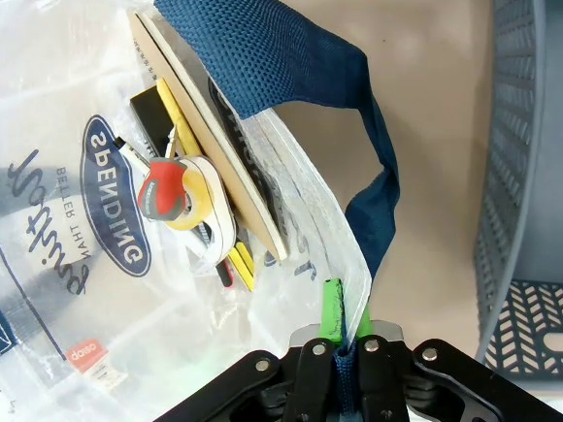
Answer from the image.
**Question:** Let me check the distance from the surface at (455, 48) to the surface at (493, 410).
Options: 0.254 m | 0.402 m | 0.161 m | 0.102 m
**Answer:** 0.254 m

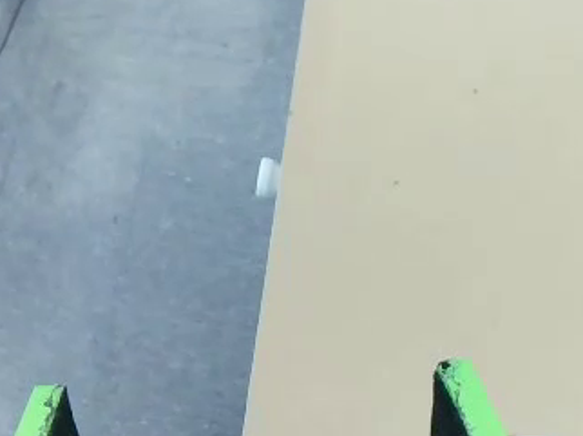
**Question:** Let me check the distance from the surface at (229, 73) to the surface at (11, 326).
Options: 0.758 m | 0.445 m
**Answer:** 0.758 m

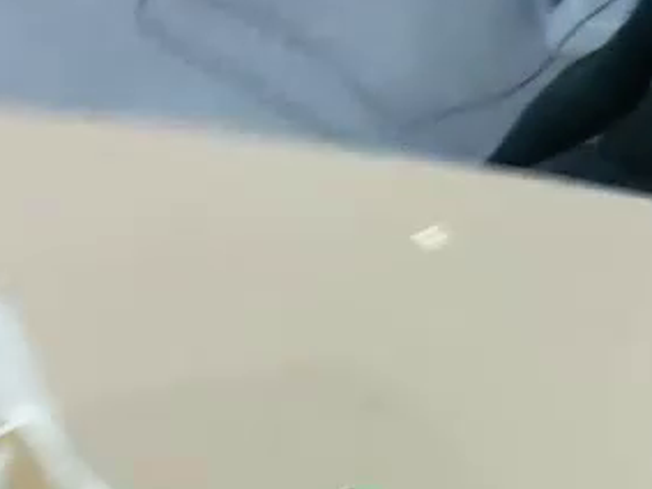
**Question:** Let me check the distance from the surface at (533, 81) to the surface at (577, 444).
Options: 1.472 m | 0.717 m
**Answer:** 1.472 m

